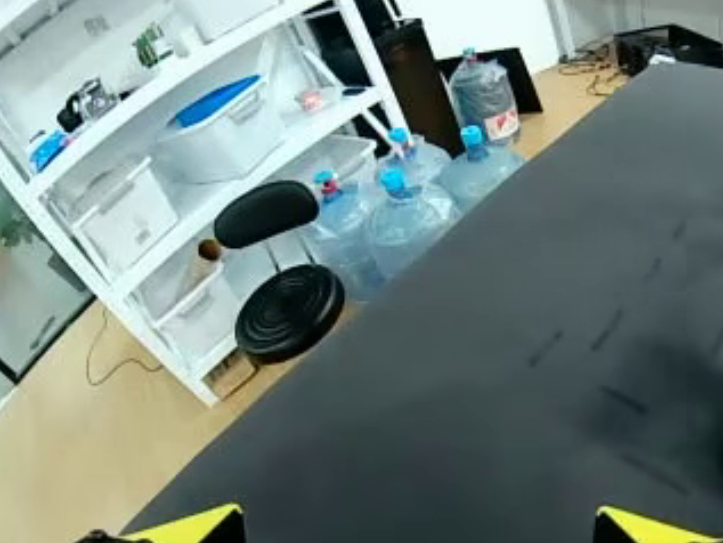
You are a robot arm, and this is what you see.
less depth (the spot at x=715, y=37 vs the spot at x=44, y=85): the spot at x=44, y=85
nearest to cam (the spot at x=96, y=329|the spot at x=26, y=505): the spot at x=26, y=505
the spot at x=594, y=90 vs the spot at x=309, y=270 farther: the spot at x=594, y=90
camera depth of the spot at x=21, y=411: 2.37m
